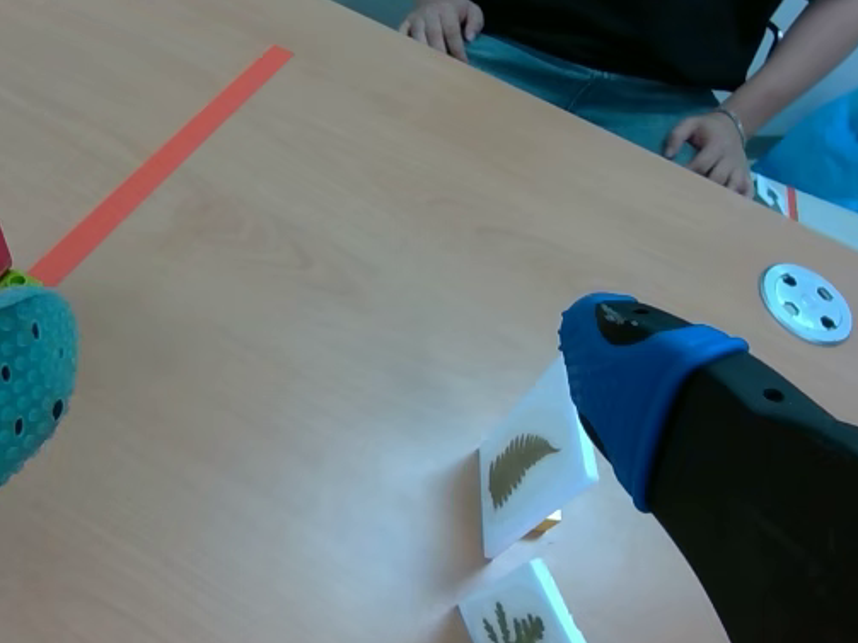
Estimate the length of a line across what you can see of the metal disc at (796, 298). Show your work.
Actual size ≈ 7.9 cm
Opposite edges: (762, 275), (850, 334)
Apparent size = √((850 - 762)² + (334 - 275)²) = 106 px
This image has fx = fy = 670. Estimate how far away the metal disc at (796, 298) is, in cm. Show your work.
Depth = focal length × actual size / apparent size = 670 × 7.9 / 106 = 49.9 cm
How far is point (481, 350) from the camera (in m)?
0.433
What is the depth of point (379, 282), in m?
0.446
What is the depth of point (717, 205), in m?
0.574
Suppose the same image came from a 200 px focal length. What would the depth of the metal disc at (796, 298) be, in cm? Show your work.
Depth = focal length × actual size / apparent size = 200 × 7.9 / 106 = 14.9 cm
